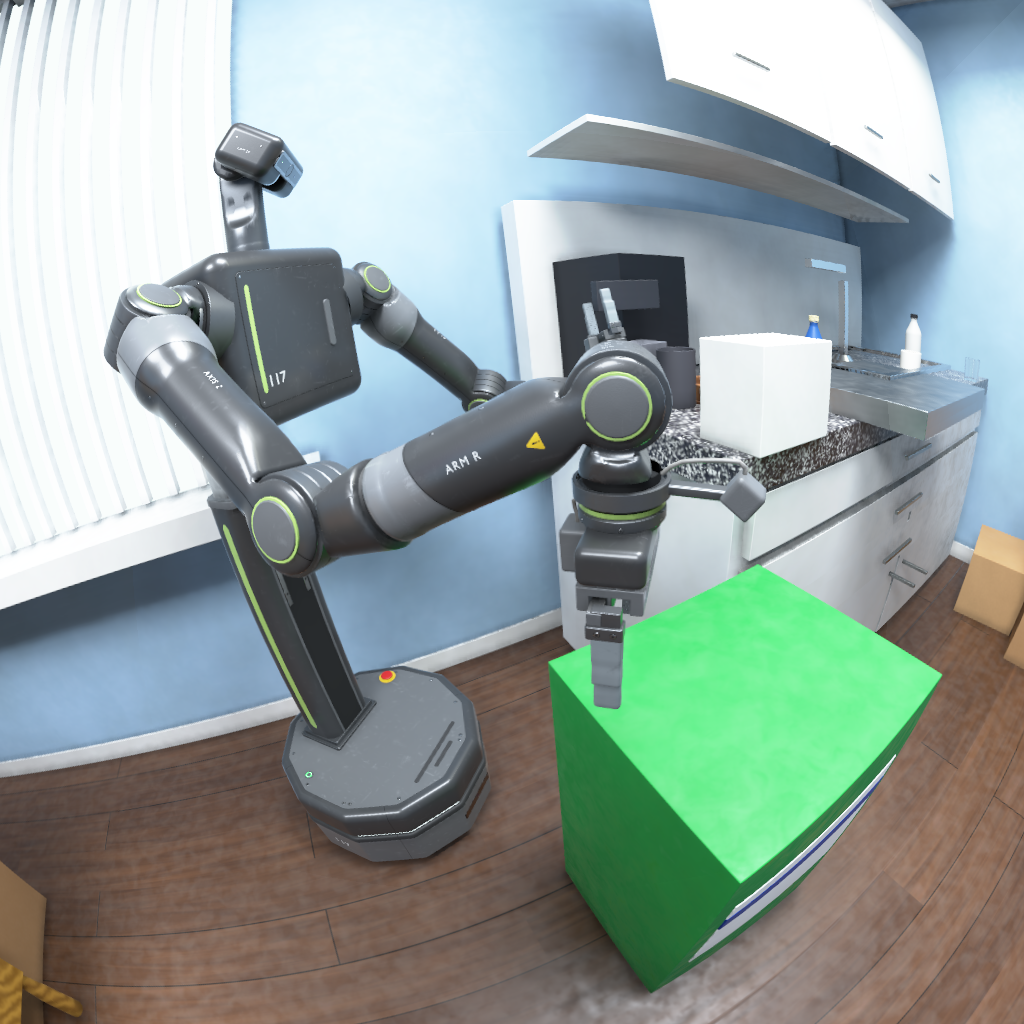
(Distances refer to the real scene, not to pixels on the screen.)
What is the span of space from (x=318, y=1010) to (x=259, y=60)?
2.294 meters

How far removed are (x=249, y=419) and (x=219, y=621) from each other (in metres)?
1.158

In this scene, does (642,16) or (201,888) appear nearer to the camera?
(201,888)

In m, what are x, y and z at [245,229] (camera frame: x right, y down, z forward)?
(-0.408, -0.432, 0.577)

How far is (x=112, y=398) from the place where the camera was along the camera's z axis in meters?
0.885

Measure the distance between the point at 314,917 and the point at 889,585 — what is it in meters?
1.958

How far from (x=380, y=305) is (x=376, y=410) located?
0.476 m

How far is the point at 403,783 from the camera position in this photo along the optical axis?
3.087ft

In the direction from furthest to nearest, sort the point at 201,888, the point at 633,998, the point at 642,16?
1. the point at 642,16
2. the point at 201,888
3. the point at 633,998

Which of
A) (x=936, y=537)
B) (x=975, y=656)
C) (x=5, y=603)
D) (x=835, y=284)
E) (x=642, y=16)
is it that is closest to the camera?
(x=5, y=603)

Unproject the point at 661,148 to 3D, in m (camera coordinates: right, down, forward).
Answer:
(0.395, -0.961, 0.989)

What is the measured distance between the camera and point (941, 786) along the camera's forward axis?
819 millimetres

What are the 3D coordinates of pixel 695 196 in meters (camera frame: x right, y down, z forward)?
(0.670, -1.152, 1.424)

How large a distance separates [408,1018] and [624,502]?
112.9 centimetres

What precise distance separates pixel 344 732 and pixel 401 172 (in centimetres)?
145.7

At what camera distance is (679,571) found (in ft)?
3.196

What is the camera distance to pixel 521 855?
3.217 ft

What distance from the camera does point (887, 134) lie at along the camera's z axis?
86.6 cm

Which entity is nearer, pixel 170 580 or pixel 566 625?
pixel 170 580

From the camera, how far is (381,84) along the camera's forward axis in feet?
3.033

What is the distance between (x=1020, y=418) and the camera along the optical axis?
1262mm

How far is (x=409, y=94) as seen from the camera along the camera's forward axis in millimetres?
966
